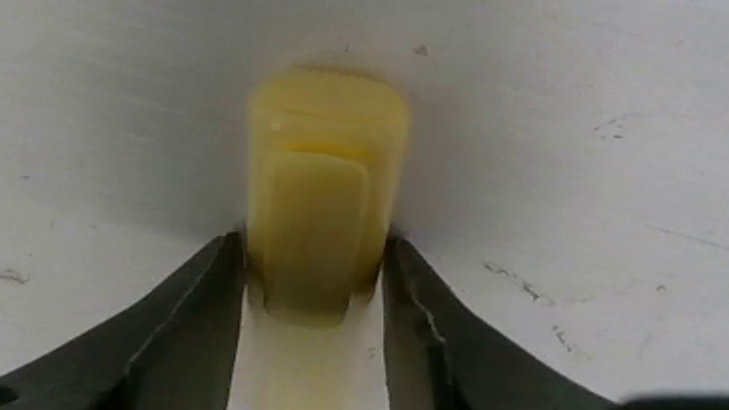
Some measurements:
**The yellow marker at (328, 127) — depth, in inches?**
Around 4.6 inches.

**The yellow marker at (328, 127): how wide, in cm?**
Maybe 2.3 centimeters.

